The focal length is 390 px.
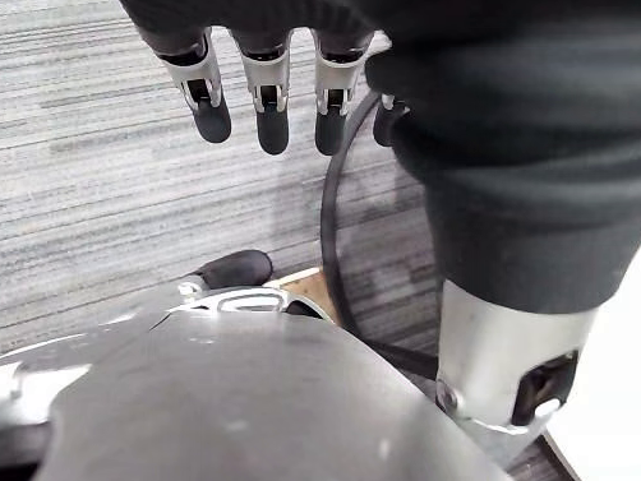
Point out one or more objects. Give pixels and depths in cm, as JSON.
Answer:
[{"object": "grey floor", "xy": [23, 116], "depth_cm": 52.9}]

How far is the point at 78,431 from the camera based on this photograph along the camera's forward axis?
10.4 centimetres

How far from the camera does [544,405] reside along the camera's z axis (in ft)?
0.27

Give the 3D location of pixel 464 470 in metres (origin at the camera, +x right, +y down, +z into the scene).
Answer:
(0.032, 0.051, 0.085)

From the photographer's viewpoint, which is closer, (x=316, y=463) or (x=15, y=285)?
(x=316, y=463)

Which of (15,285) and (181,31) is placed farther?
(15,285)

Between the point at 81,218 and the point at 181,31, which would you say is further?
the point at 81,218

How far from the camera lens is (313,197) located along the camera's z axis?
0.61 metres

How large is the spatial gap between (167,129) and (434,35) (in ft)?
1.94

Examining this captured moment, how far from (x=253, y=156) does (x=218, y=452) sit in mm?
546

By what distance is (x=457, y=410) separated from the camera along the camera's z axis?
9.0 centimetres

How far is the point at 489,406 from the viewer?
85 millimetres

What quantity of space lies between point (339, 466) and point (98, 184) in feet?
1.88

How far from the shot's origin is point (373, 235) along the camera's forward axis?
623mm

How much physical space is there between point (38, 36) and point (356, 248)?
1.830ft

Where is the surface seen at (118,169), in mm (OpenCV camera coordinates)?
(-292, -103, 550)

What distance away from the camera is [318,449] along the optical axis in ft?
0.29

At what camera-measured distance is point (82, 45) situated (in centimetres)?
55.8
